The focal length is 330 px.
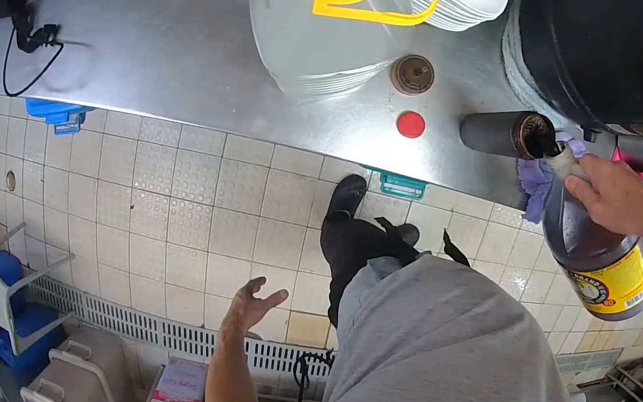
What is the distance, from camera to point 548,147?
330mm

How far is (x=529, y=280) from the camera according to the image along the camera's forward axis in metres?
1.521

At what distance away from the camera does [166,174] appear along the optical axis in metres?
1.285

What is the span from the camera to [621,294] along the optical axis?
29.3 cm

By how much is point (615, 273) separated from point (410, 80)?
0.388 meters

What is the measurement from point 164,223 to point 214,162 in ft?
1.148

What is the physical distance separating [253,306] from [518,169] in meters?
0.564

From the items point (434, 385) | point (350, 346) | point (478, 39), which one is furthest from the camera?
point (478, 39)

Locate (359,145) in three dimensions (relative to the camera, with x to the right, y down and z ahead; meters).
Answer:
(0.055, -0.082, 0.489)

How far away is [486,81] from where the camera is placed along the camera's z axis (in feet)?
1.541

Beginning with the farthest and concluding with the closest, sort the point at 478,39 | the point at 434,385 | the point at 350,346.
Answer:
the point at 478,39 → the point at 350,346 → the point at 434,385

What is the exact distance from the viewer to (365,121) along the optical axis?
0.479 m

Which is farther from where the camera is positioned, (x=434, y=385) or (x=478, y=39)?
(x=478, y=39)

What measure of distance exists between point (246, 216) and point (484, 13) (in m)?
1.181

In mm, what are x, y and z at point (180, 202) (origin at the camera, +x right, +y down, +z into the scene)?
(-597, -2, 1317)

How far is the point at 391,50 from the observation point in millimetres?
453

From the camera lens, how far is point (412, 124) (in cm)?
47.2

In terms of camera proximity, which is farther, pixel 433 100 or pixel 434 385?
pixel 433 100

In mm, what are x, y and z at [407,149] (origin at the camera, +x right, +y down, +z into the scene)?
(128, -78, 490)

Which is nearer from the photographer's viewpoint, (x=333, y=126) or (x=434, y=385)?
(x=434, y=385)

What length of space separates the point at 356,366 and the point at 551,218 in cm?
30.0

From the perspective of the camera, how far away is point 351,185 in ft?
4.188

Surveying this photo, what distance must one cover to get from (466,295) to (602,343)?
8.341 feet
